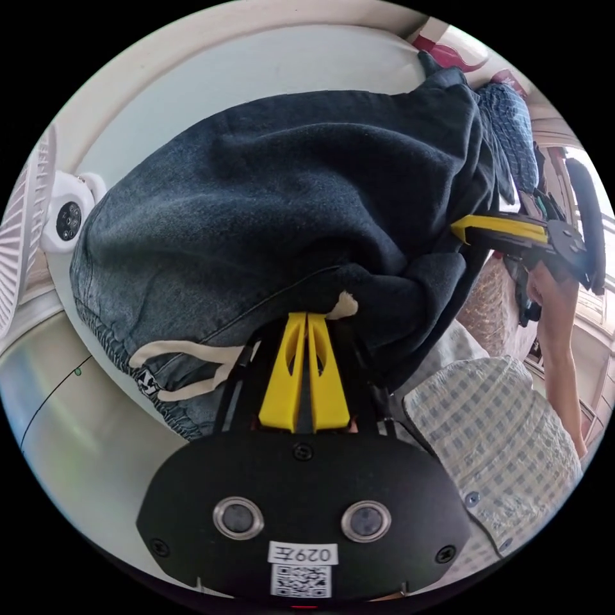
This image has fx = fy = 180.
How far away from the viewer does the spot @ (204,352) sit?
About 16.0 cm
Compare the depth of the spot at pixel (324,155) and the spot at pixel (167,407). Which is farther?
The spot at pixel (167,407)
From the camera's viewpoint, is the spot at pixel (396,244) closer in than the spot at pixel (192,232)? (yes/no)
No
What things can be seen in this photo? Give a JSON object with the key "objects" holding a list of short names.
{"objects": ["dark blue denim garment", "cream cord", "white fan", "checked cloth garment", "black grippers with yellow fingers", "person's arm", "label with a QR code"]}
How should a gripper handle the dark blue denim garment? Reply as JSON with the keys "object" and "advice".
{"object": "dark blue denim garment", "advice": "Pinch a fold or edge of the fabric firmly, lift it slowly, and keep the loose cord from snagging."}
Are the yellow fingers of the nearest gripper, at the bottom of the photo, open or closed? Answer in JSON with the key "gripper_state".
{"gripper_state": "closed"}
